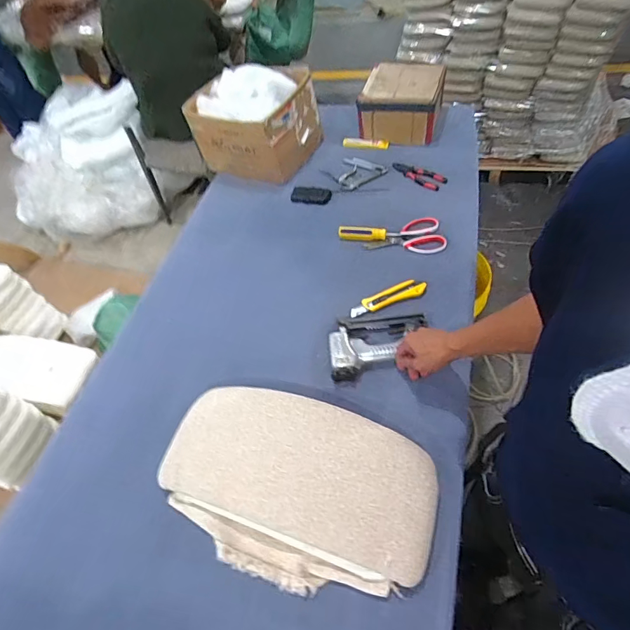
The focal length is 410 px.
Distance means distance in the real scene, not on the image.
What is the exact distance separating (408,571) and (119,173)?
2.40 m

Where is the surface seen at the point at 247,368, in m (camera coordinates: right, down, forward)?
(-0.142, 0.112, 0.865)

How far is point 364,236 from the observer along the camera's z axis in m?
0.98

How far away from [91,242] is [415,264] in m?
2.11

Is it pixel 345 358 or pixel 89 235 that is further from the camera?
pixel 89 235

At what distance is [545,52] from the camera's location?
59.25 inches

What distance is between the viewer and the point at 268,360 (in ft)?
2.86

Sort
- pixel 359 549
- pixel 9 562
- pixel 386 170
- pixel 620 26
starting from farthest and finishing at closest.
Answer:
pixel 620 26 > pixel 386 170 > pixel 9 562 > pixel 359 549

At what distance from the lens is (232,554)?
63.0 cm

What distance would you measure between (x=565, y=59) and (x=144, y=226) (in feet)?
7.12

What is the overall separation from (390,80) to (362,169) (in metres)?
0.26

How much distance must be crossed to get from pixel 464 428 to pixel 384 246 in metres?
0.45

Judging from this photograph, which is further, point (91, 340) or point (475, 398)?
point (91, 340)

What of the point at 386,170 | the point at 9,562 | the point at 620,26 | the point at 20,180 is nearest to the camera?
the point at 9,562

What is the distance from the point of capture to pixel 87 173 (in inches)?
90.93

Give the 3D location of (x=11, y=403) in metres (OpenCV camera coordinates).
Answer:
(-0.831, 0.242, 1.116)

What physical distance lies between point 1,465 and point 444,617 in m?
1.19

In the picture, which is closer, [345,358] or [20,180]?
[345,358]

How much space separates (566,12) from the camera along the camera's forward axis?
136.0 cm

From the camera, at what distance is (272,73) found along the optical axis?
105.9 centimetres

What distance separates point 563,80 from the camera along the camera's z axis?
5.144 feet

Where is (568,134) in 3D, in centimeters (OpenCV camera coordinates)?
(111.2, -79.1, 177.1)

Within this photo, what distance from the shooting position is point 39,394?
130.7cm
